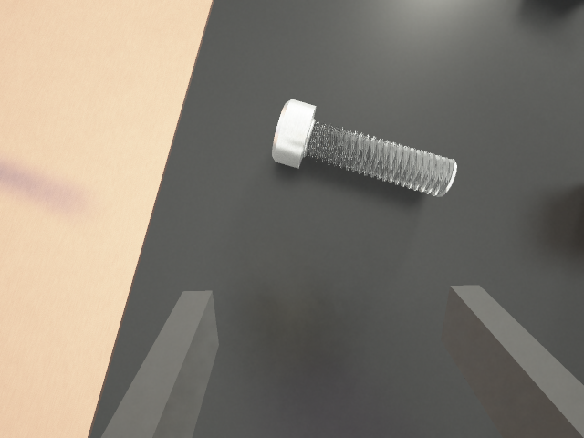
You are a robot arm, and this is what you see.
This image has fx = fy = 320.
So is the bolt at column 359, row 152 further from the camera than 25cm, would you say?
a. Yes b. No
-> b.
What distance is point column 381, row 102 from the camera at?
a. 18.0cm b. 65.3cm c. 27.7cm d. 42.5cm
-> a.
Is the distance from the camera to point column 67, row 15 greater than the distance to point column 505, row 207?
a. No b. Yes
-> b.
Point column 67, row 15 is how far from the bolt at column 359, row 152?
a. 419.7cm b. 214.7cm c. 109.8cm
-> c.
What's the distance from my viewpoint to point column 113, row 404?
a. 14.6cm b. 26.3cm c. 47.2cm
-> a.
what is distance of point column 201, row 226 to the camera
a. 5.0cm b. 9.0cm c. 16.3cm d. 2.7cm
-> c.
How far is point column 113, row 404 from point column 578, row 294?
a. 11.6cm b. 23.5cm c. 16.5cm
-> b.
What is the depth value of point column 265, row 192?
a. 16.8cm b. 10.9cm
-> a.
